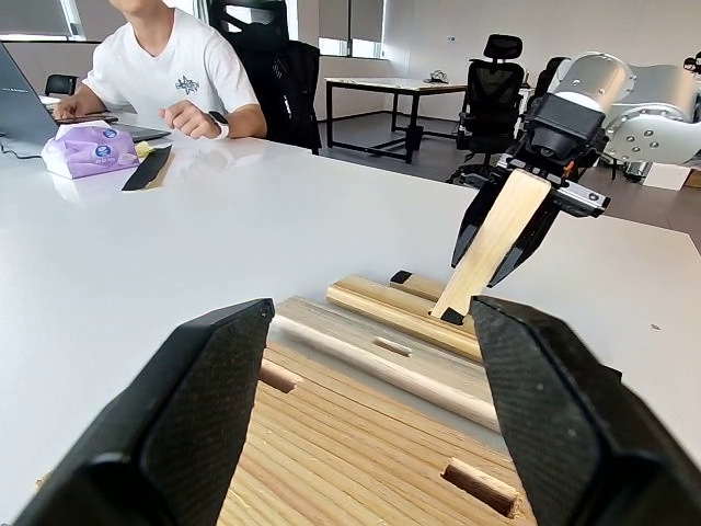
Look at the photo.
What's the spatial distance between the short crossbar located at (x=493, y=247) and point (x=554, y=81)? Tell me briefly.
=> I get 12.5 centimetres.
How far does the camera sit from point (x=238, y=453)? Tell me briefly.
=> Approximately 7.6 centimetres.
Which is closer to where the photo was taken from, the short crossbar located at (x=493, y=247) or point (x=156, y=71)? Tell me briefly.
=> I'd say the short crossbar located at (x=493, y=247).
